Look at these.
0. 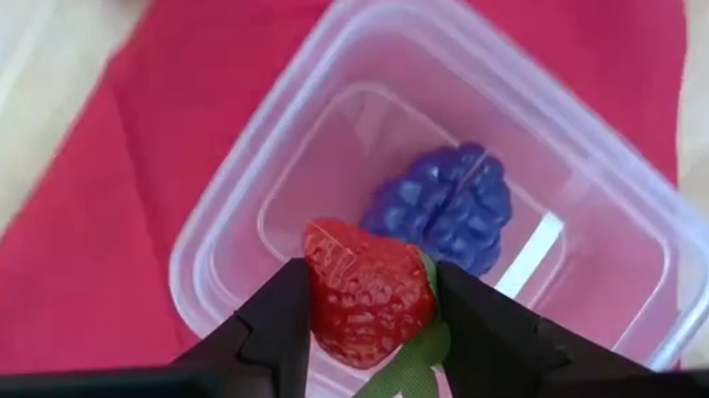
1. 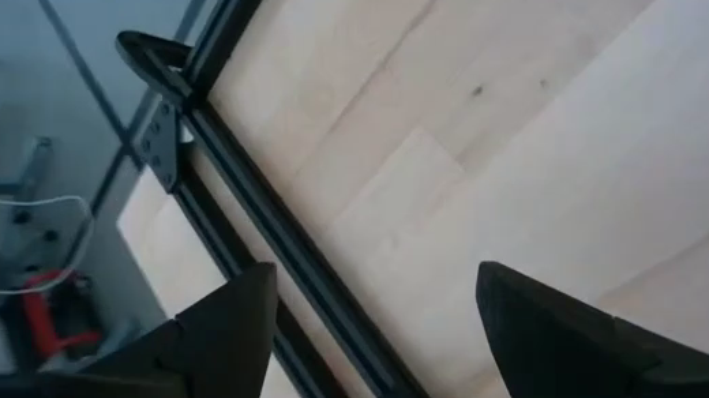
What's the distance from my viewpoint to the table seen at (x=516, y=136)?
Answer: About 23.9 cm from the camera.
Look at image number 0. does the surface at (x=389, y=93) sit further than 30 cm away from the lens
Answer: No.
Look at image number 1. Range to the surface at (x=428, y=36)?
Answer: 26.2 cm from the camera.
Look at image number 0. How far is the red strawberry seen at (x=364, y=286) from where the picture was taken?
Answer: The depth is 9.4 cm.
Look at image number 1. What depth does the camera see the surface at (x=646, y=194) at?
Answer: Estimated at 20.9 cm.
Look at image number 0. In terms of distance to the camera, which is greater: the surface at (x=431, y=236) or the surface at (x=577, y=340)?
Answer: The surface at (x=431, y=236) is the farther one.
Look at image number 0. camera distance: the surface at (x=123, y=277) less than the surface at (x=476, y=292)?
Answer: No.
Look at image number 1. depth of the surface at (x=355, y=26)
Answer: I'd estimate 28.9 cm.
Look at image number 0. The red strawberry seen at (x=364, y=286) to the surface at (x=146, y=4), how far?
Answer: My estimate is 13.4 cm.
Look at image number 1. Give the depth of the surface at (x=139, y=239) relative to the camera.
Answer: I'd estimate 43.4 cm.
